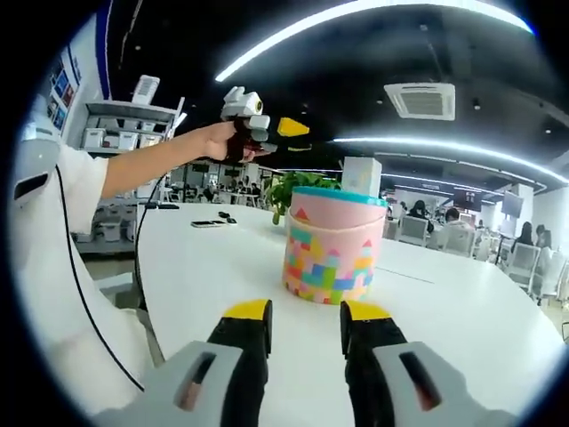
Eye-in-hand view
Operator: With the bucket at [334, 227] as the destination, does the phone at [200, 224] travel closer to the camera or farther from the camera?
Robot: closer
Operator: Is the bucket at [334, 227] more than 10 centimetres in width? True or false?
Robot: true
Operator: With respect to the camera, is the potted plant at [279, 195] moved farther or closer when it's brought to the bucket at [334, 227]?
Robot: closer
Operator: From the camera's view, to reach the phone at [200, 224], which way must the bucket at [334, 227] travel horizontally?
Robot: left
